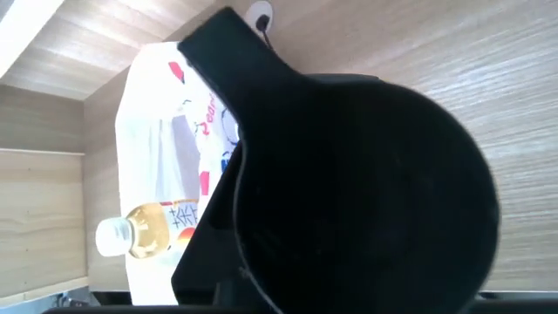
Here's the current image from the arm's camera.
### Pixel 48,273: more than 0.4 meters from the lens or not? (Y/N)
Y

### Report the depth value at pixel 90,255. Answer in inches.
roughly 25.8 inches

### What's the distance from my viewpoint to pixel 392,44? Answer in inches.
roughly 12.6 inches

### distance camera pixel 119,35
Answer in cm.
roughly 52.0 centimeters

